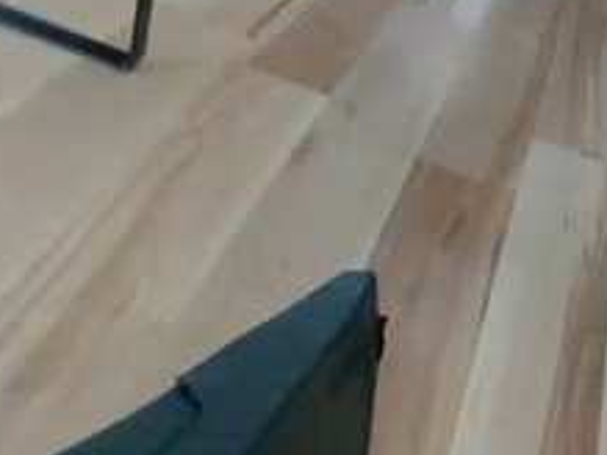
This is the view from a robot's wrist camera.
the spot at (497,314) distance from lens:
30 cm.
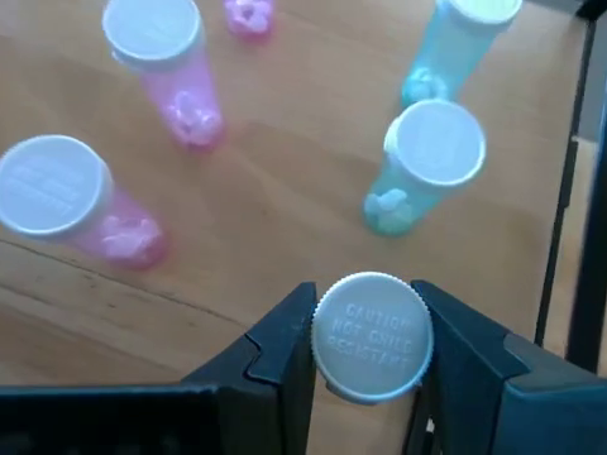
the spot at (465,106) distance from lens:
18 cm.
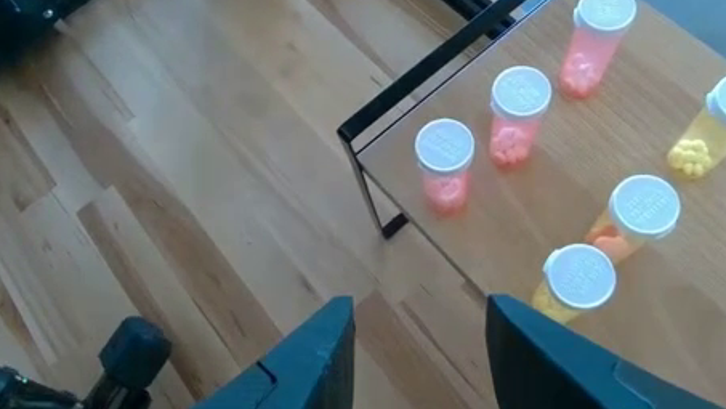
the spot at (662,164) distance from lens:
28 cm.
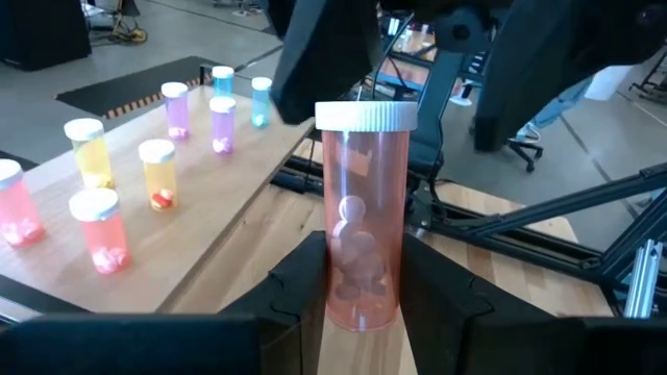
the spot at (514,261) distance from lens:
56 cm.
